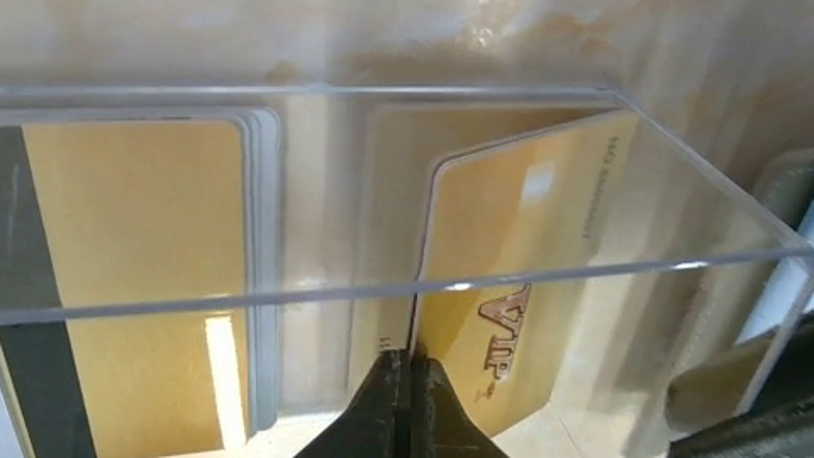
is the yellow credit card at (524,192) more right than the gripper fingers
yep
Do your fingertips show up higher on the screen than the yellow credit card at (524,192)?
Nope.
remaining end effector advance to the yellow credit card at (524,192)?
The approach-axis offset between the TCP and the yellow credit card at (524,192) is 1.1 in.
